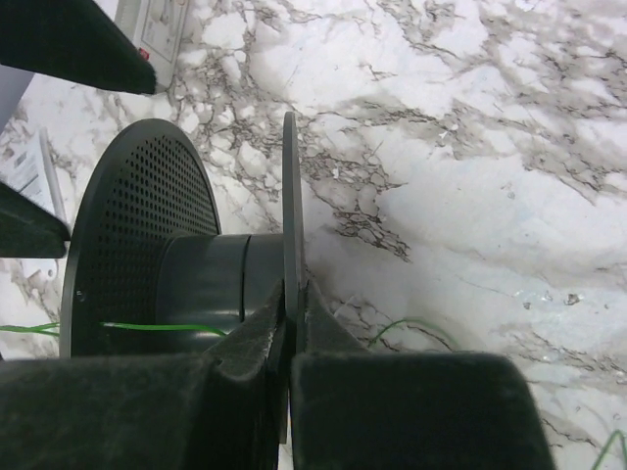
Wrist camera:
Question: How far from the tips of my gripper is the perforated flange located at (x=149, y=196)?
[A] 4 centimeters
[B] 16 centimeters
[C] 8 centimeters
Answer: C

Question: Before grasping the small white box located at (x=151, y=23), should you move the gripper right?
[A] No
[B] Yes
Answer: A

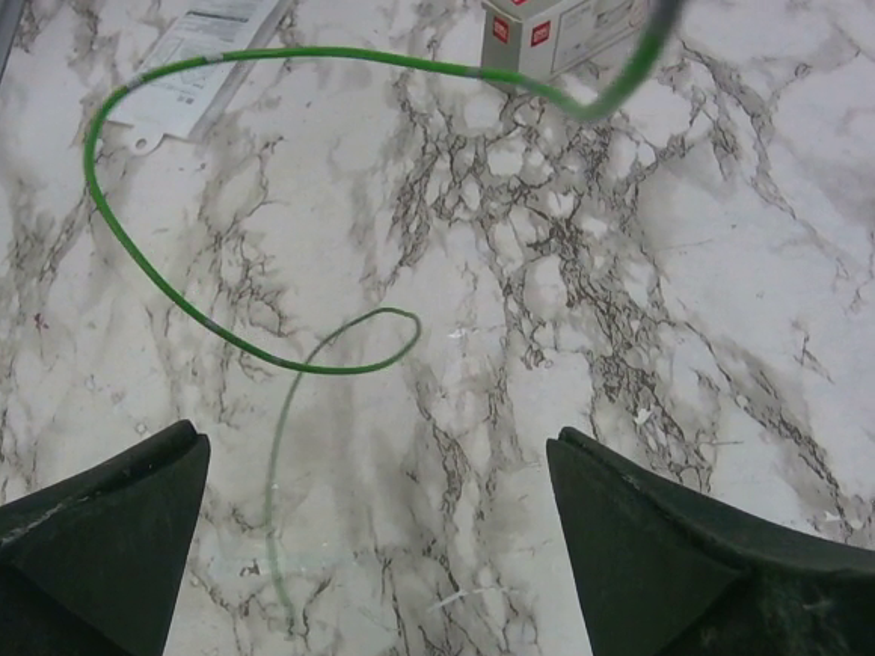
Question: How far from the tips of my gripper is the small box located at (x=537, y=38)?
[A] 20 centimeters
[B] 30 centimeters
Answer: B

